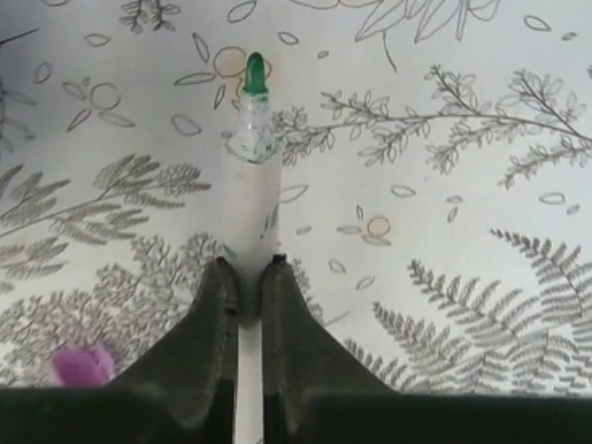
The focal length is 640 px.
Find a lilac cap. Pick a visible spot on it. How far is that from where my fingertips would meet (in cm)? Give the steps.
Where the fingertips would meet: at (254, 276), depth ≈ 14.9 cm
Lilac cap: at (83, 365), depth ≈ 20.8 cm
Ahead = object depth − fingertip depth = 20.8 − 14.9 = 5.9 cm
Right of the fingertips ≈ -5.7 cm
Down from the fingertips ≈ 3.7 cm
Total distance = √(ahead² + right² + down²) = √(5.9² + (-5.7)² + 3.7²) = 9.0 cm
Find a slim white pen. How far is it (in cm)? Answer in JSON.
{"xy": [255, 163], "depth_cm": 13.1}
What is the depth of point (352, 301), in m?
0.218
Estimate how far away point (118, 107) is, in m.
0.180
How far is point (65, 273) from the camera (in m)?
0.202
